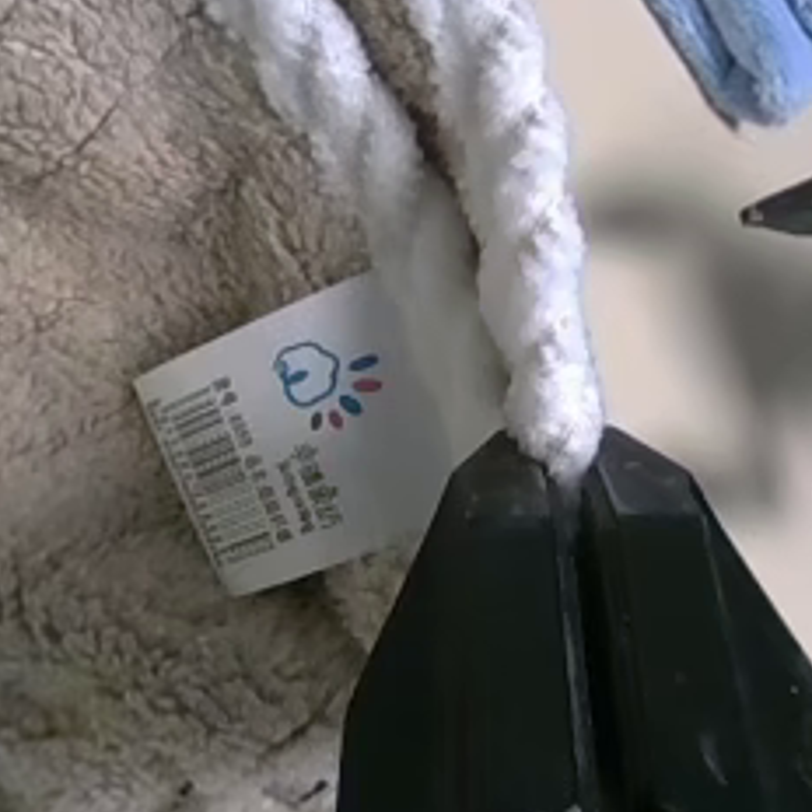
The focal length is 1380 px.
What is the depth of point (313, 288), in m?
0.124
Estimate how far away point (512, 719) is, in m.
0.079
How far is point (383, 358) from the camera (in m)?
0.121
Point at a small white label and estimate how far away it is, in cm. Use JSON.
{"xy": [288, 456], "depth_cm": 12.6}
